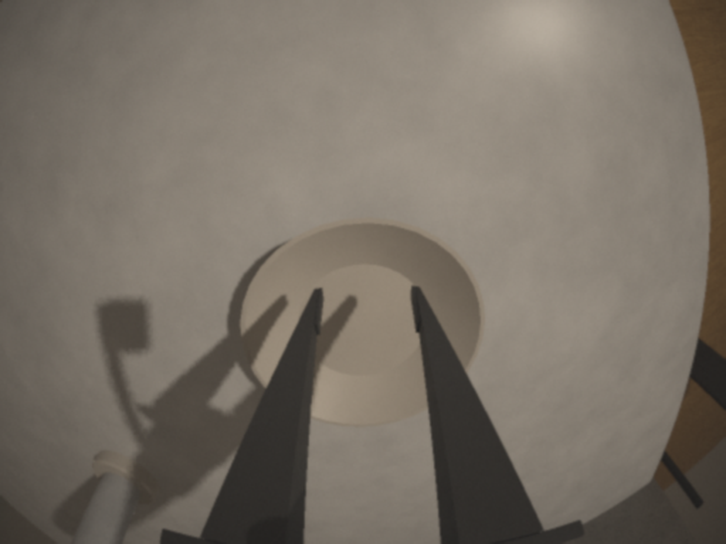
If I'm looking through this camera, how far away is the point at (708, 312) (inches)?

49.2 inches

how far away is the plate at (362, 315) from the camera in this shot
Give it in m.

0.221 metres

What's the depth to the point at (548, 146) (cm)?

18.9 centimetres

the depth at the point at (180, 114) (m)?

0.169 metres

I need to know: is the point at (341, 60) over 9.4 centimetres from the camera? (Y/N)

Y

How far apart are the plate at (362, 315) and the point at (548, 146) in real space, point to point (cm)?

16.8 centimetres

